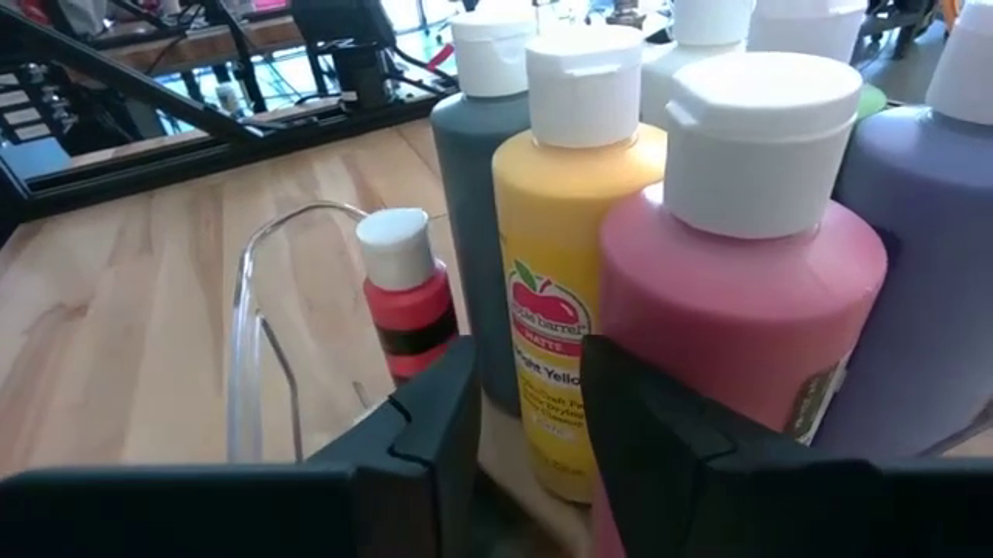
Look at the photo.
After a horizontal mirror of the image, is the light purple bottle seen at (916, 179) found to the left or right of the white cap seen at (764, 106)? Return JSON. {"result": "left"}
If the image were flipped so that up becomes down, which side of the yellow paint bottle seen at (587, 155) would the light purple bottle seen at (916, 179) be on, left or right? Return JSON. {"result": "right"}
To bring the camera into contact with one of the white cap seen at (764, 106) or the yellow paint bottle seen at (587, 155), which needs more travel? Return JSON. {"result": "the yellow paint bottle"}
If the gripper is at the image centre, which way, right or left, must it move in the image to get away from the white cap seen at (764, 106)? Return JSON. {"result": "left"}
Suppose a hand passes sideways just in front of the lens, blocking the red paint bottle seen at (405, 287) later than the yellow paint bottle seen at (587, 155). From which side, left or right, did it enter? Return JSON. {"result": "right"}
